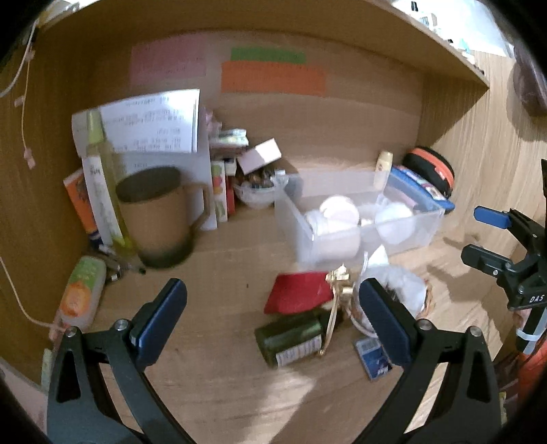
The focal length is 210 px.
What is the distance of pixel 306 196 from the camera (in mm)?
367

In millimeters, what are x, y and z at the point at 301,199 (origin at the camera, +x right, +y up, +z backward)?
(50, 37, -369)

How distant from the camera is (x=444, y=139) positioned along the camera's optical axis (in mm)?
371

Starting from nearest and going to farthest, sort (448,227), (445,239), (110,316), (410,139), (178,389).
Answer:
(178,389) → (110,316) → (445,239) → (448,227) → (410,139)

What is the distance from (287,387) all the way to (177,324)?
0.420 ft

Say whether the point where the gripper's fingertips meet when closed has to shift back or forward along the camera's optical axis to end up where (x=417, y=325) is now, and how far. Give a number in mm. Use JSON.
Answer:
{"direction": "back", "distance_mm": 69}

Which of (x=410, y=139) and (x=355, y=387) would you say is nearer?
(x=355, y=387)

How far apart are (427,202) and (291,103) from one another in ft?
1.033

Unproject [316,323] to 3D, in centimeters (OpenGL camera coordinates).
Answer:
(3.6, -8.6, -15.9)

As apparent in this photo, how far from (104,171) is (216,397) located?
27.9cm

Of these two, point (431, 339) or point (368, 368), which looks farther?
point (368, 368)

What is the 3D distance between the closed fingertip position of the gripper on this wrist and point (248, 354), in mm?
101

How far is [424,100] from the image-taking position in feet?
1.299

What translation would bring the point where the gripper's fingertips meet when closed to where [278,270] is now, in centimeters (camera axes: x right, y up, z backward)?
(0.7, -2.9, -13.4)

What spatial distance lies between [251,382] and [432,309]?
0.736 ft

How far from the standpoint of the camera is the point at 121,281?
0.220m

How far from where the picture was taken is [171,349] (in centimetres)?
16.2

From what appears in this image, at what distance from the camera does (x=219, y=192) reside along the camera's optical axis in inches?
12.22

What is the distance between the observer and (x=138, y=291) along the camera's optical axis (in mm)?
214

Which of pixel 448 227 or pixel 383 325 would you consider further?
pixel 448 227

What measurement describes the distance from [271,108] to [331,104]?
132mm

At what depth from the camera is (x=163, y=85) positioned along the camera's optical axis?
282mm

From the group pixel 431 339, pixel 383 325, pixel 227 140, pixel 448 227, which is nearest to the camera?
pixel 431 339

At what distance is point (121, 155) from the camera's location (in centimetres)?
22.4

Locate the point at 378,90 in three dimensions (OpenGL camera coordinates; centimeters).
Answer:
(24.8, 30.6, -37.9)

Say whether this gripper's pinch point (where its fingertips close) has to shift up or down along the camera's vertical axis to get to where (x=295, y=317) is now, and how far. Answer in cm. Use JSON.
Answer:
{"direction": "down", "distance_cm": 4.9}

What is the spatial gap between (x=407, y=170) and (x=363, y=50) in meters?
0.307
